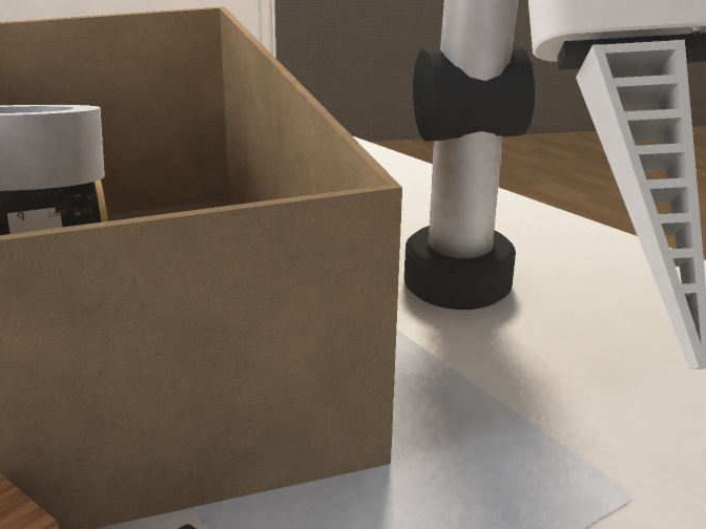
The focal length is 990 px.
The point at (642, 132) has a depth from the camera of 374 mm.
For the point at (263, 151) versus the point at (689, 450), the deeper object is the point at (263, 151).
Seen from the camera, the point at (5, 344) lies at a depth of 444 mm.
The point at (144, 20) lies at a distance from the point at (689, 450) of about 506 mm.
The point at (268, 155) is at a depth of 705 mm.
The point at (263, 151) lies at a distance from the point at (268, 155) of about 15 mm.
